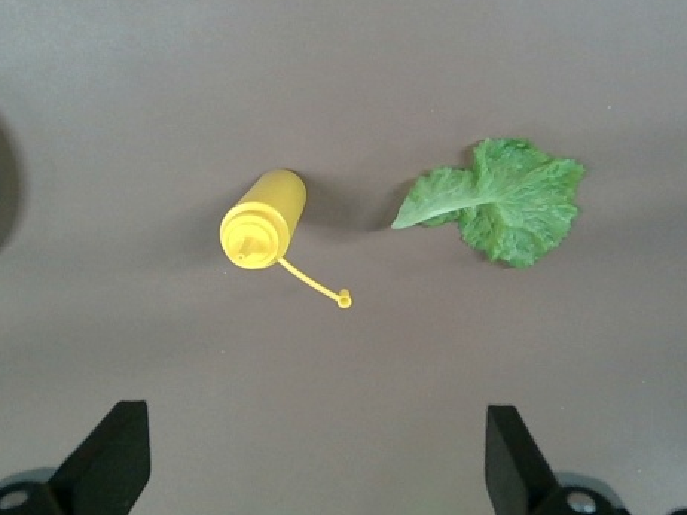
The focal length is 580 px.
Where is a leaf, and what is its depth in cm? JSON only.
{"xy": [510, 206], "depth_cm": 50.8}
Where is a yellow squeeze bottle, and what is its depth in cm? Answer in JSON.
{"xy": [259, 225], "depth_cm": 37.7}
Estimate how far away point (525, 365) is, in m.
0.574
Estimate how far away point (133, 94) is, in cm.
50.2
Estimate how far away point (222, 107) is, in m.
0.505
